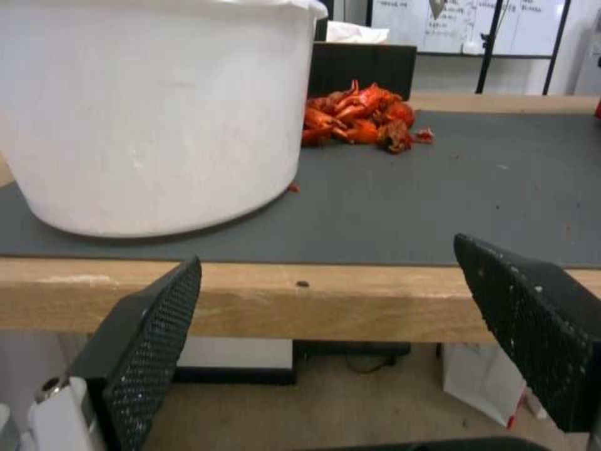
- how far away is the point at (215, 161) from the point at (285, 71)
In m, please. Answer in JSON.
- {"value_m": 0.054}
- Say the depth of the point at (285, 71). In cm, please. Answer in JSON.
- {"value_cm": 16.7}
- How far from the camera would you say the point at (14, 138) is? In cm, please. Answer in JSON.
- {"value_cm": 13.8}
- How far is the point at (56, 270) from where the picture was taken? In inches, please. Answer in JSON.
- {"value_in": 5.7}
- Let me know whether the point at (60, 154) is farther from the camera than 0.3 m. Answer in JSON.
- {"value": false}
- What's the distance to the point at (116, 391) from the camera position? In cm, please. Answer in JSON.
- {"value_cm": 6.6}
